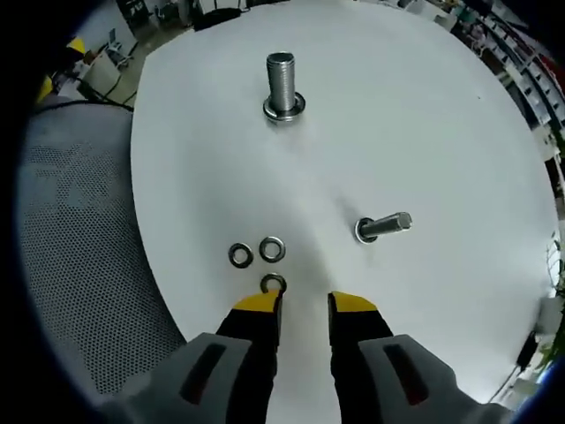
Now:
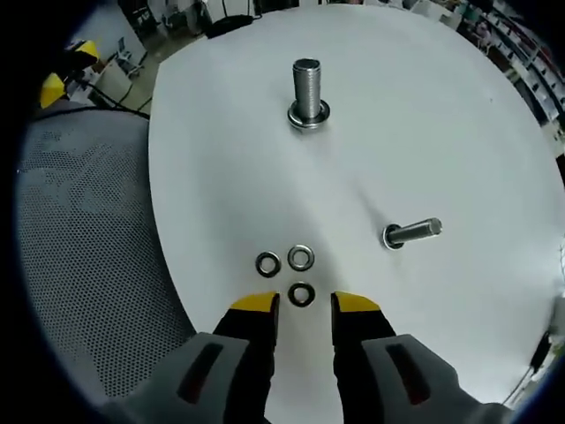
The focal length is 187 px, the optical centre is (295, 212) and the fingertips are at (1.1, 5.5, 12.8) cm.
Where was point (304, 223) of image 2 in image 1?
[279, 215]
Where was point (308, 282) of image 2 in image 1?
[280, 273]
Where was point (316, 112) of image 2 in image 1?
[291, 105]
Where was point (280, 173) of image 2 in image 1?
[254, 166]
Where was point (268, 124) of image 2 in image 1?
[245, 117]
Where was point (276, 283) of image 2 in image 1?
[249, 274]
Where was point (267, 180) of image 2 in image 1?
[242, 173]
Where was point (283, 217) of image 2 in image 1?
[256, 209]
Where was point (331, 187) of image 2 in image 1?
[304, 180]
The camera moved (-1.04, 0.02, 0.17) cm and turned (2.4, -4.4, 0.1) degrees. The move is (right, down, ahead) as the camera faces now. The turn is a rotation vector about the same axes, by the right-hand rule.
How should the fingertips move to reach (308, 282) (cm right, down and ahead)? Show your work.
Same point in image 1: (280, 273)
Lens distortion: small
Corrected for the turn = (280, 273) rotated by (-2.4, 4.4, -0.1) degrees = (294, 282)
Parallax in x = 294 - 308 = -14 px
Pixels from centre = 294 - 295 = -1 px
Depth = (focal length * move right - pixels from centre * move ahead) / parallax = (187 * (-1.04) - (-1) * 0.17) / (-14) = (-194.48 - (-0.17)) / (-14) = -194.31 / (-14) = 13.9 cm
Right of the camera: about 1.0 cm
Down from the camera: about 5.5 cm
Offset = (right, down, depth) - fingertips = (1.0, 5.5, 13.9) - (1.1, 5.5, 12.8) = (-0.1, 0.0, 1.1) cm
Is that point where the fingertips would close? maybe
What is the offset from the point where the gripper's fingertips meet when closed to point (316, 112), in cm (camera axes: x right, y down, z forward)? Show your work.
Same point in image 1: (291, 105)
Lens distortion: too large to triangulate
Depth: about 14.0 cm
Right of the camera: about 1.7 cm
Down from the camera: about -8.3 cm
Offset = (right, down, depth) - fingertips = (1.7, -8.3, 14.0) - (1.1, 5.5, 12.8) = (0.6, -13.8, 1.2) cm
Is that point where the fingertips would close? no
